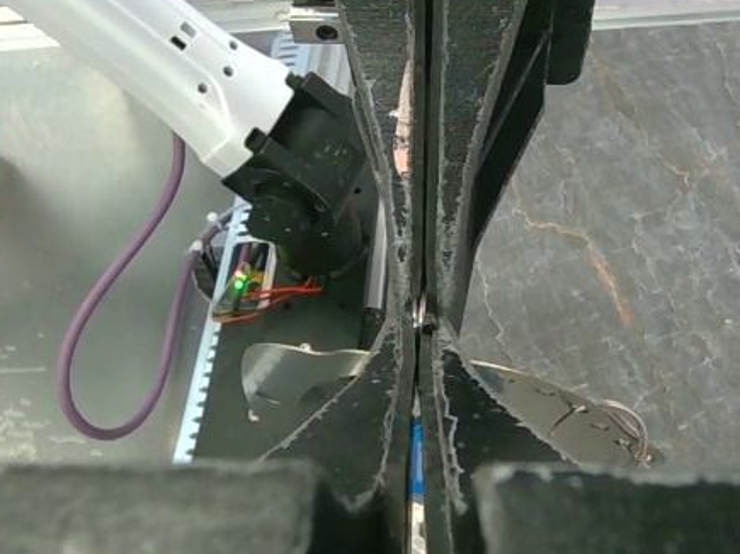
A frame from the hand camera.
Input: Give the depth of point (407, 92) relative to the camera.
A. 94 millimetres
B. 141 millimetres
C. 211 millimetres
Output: B
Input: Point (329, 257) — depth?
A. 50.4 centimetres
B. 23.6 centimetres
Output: A
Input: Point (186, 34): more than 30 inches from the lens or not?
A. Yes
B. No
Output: B
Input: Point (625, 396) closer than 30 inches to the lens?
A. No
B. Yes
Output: B
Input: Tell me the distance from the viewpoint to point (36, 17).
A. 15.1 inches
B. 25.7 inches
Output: A
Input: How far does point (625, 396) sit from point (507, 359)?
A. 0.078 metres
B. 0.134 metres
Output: A
